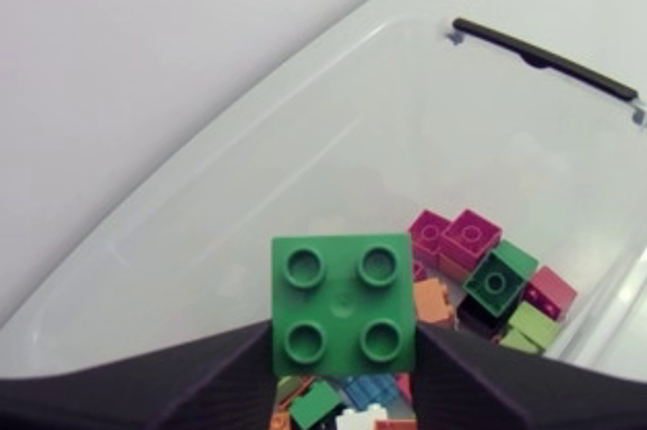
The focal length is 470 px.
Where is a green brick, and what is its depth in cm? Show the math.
Pixel: (344, 300)
Endpoints: (343, 234), (343, 379)
Span in pixels = 379 - 234 = 145 px
Physical span ≈ 3.2 cm
Distance = focal length * physical span / span in pixels = 470 * 3.2 / 145 = 10.4 cm
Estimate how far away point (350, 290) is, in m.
0.100
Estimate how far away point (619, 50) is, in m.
0.450
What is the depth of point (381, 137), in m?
0.284
